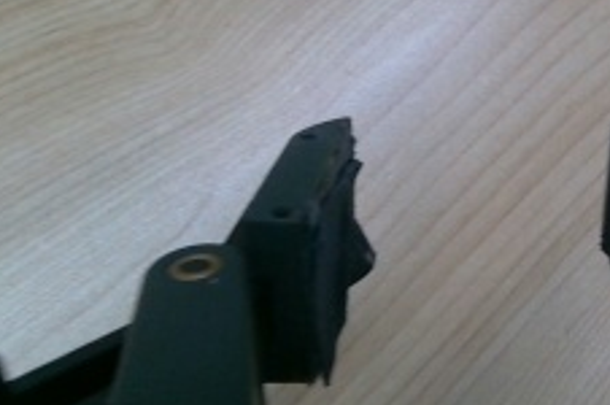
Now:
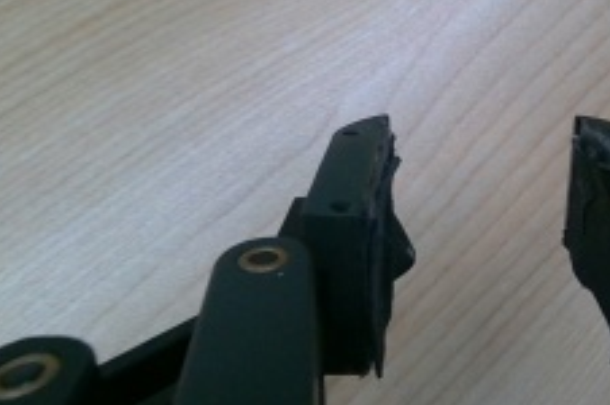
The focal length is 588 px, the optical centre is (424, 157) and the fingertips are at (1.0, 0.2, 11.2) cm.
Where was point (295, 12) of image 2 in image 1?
[170, 91]
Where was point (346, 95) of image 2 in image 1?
[222, 180]
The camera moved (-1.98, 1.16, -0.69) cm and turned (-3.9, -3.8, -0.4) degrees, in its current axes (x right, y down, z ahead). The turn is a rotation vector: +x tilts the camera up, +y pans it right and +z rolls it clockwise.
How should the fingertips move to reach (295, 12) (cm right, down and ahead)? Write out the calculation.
Match in image 1: (170, 91)
Lens distortion: small
Without the rotation = (170, 91) rotated by (3.9, 3.8, 0.4) degrees = (213, 51)
Disparity in x = 213 − 295 = -82 px
Pixels from centre = 213 − 424 = -211 px
Depth = (focal length × move right − pixels from centre × move ahead) / disparity = (588 × (-1.98) − (-211) × (-0.69)) / (-82) = (-1164.24 − 145.59) / (-82) = -1309.83 / (-82) = 16.0 cm
Right of the camera = (x − centre x) × depth / focal length = (295 − 424) × 16.0 / 588 = -3.5 cm
Down from the camera = (y − centre y) × depth / focal length = (12 − 157) × 16.0 / 588 = -3.9 cm
Offset = (right, down, depth) − fingertips = (-3.5, -3.9, 16.0) − (1.0, 0.2, 11.2) = (-4.5, -4.1, 4.8) cm
Would closing now pinch that exact spot? no
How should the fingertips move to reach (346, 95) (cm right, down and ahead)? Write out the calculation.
Match in image 1: (222, 180)
Lens distortion: small
Without the rotation = (222, 180) rotated by (3.9, 3.8, 0.4) degrees = (265, 139)
Disparity in x = 265 − 346 = -81 px
Pixels from centre = 265 − 424 = -159 px
Depth = (focal length × move right − pixels from centre × move ahead) / disparity = (588 × (-1.98) − (-159) × (-0.69)) / (-81) = (-1164.24 − 109.71) / (-81) = -1273.95 / (-81) = 15.7 cm
Right of the camera = (x − centre x) × depth / focal length = (346 − 424) × 15.7 / 588 = -2.1 cm
Down from the camera = (y − centre y) × depth / focal length = (95 − 157) × 15.7 / 588 = -1.7 cm
Offset = (right, down, depth) − fingertips = (-2.1, -1.7, 15.7) − (1.0, 0.2, 11.2) = (-3.1, -1.9, 4.5) cm
Would closing now pinch that exact spot? no
